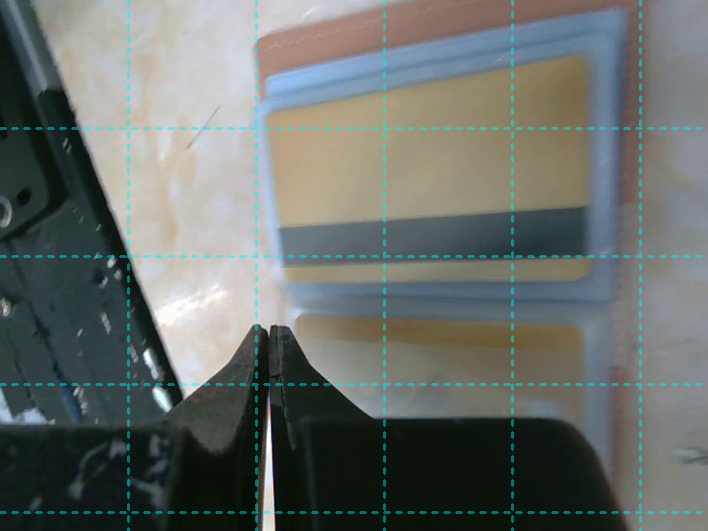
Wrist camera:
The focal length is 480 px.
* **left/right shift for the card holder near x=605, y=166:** 8.1 cm right
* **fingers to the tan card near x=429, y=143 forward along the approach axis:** 2.8 cm
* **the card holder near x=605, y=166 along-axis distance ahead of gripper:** 1.1 cm
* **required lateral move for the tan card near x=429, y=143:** right
